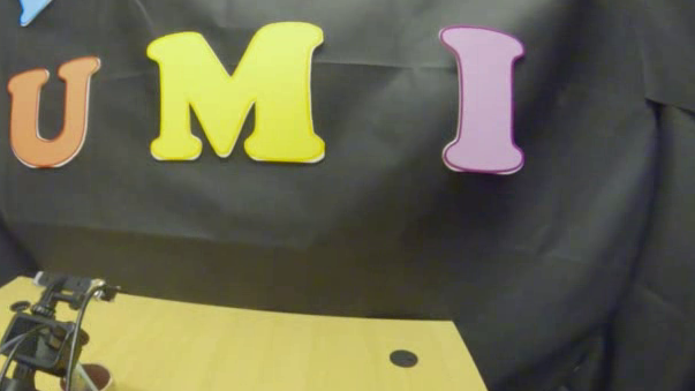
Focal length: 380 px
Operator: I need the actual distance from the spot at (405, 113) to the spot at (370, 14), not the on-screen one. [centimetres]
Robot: The straight-line distance between the spot at (405, 113) and the spot at (370, 14) is 23.5 centimetres.
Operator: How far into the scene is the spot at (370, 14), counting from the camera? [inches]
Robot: Seen from the camera, the spot at (370, 14) lies at a depth of 25.5 inches.
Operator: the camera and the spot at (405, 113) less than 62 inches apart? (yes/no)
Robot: yes
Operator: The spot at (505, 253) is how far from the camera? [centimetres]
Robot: Seen from the camera, the spot at (505, 253) lies at a depth of 69.9 centimetres.
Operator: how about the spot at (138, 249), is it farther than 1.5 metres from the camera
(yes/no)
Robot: no
